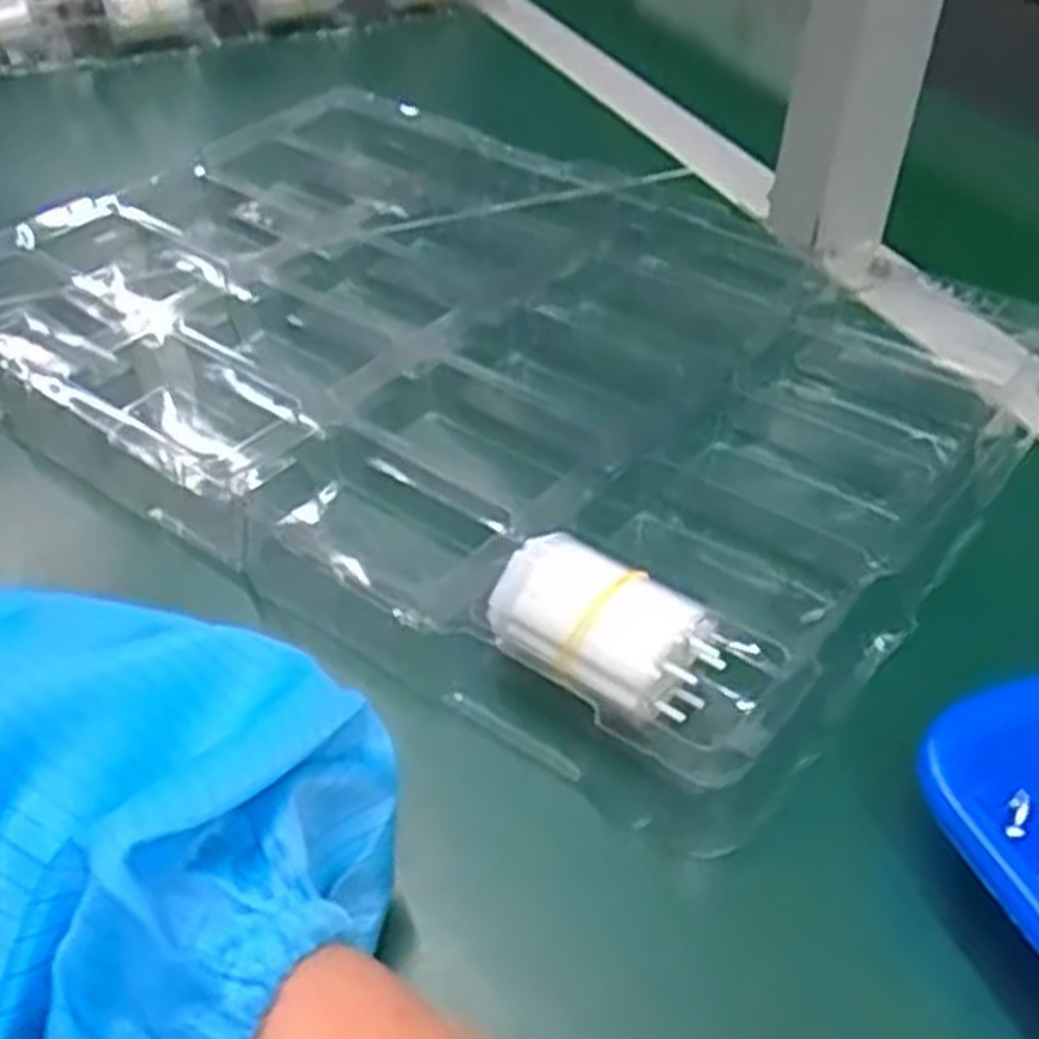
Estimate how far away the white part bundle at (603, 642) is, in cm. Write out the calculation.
Opposite edges: (516, 549), (718, 667)
True span ≈ 6.9 cm
Span in pixels = √((718 − 516)² + (667 − 549)²) = 234 px
Focal length ≈ 1120 px
Depth = focal length × true span / span in pixels = 1120 × 6.9 / 234 = 33.0 cm
